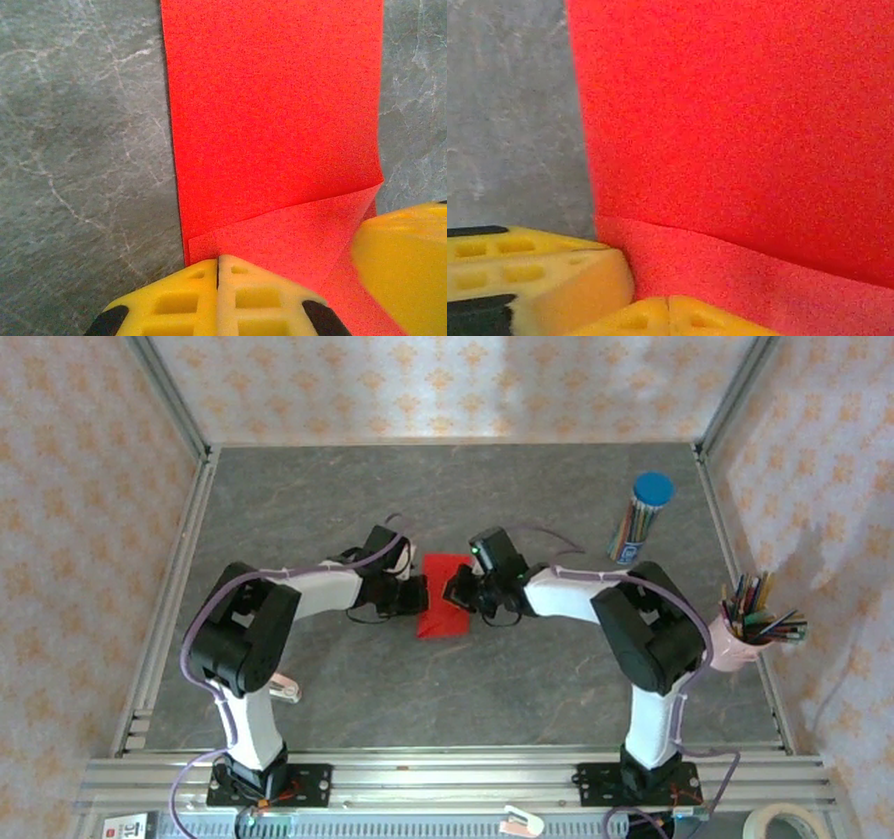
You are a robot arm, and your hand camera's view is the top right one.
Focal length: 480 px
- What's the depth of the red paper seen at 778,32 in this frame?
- Depth: 4 inches.
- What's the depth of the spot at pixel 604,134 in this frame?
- Depth: 5 inches.
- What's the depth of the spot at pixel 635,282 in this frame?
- Depth: 5 inches.
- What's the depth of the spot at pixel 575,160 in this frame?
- Depth: 6 inches.
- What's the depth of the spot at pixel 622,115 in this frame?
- Depth: 5 inches.
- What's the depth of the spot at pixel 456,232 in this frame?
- Depth: 6 inches.
